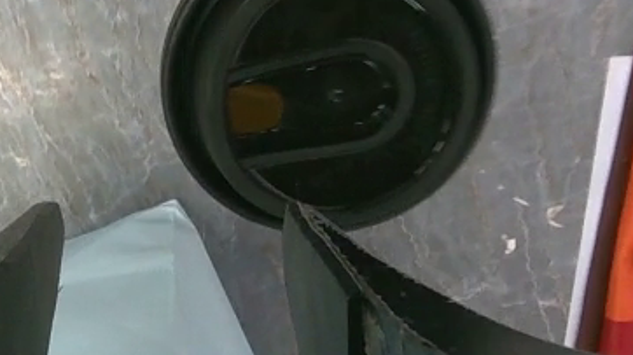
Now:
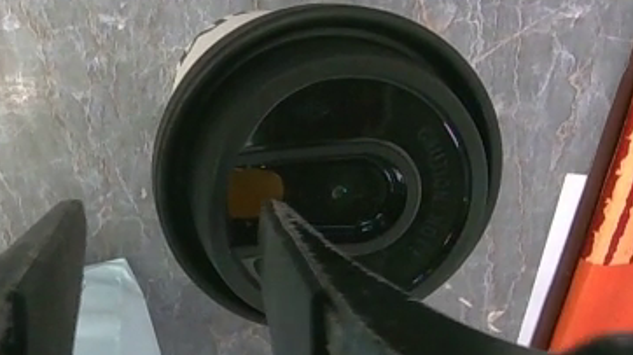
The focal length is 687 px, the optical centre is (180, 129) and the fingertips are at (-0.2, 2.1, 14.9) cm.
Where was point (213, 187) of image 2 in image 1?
[210, 108]
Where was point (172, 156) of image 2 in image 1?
[174, 91]
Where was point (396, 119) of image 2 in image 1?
[374, 17]
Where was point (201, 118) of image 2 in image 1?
[195, 50]
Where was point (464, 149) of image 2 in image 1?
[447, 35]
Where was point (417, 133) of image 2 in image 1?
[397, 27]
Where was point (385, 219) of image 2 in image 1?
[382, 114]
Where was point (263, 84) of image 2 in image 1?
[241, 4]
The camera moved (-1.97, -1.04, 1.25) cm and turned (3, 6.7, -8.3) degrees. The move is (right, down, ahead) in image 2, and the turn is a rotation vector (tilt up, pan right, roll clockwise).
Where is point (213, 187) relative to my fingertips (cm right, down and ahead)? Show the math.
In image 1: (210, 108)
Lens distortion: small
Corrected for the turn = (210, 108) rotated by (-3, -6.7, 8.3) degrees = (130, 143)
Disparity in x = 130 - 213 = -83 px
Pixels from centre = 130 - 180 = -50 px
Depth = (focal length × move right - pixels from centre × move ahead) / disparity = (687 × (-1.97) - (-50) × 1.25) / (-83) = (-1353.39 - (-62.5)) / (-83) = -1290.89 / (-83) = 15.6 cm
Right of the camera = (x - centre x) × depth / focal length = (213 - 180) × 15.6 / 687 = 0.7 cm
Down from the camera = (y - centre y) × depth / focal length = (187 - 129) × 15.6 / 687 = 1.3 cm
Offset = (right, down, depth) - fingertips = (0.7, 1.3, 15.6) - (-0.2, 2.1, 14.9) = (0.9, -0.8, 0.7) cm
Between the fingers? maybe
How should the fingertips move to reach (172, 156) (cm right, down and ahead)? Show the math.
In image 1: (174, 91)
Lens distortion: small
Corrected for the turn = (174, 91) rotated by (-3, -6.7, 8.3) degrees = (97, 120)
Disparity in x = 97 - 172 = -75 px
Pixels from centre = 97 - 180 = -83 px
Depth = (focal length × move right - pixels from centre × move ahead) / disparity = (687 × (-1.97) - (-83) × 1.25) / (-75) = (-1353.39 - (-103.75)) / (-75) = -1249.64 / (-75) = 16.7 cm
Right of the camera = (x - centre x) × depth / focal length = (172 - 180) × 16.7 / 687 = -0.2 cm
Down from the camera = (y - centre y) × depth / focal length = (156 - 129) × 16.7 / 687 = 0.7 cm
Offset = (right, down, depth) - fingertips = (-0.2, 0.7, 16.7) - (-0.2, 2.1, 14.9) = (0.0, -1.4, 1.8) cm
Between the fingers? no
